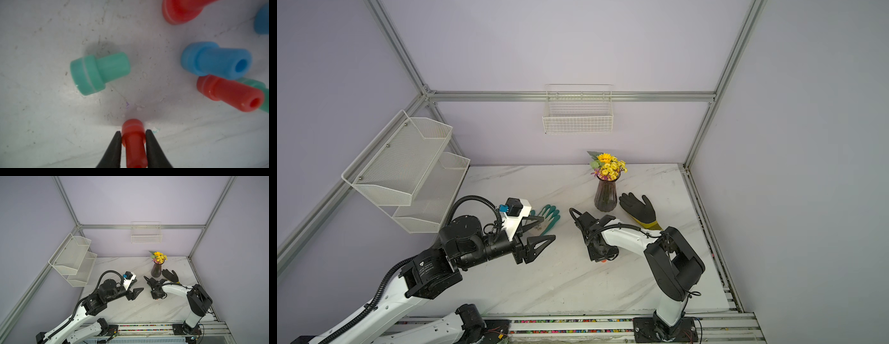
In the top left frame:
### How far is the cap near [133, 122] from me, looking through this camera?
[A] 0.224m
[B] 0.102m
B

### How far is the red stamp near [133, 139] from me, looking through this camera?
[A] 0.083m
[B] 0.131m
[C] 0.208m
A

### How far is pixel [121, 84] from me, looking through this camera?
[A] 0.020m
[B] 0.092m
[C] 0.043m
B

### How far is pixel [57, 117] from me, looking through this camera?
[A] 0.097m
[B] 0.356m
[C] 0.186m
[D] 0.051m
A

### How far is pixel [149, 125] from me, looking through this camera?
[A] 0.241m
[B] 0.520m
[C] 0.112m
C

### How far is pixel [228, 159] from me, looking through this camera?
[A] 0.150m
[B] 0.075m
A

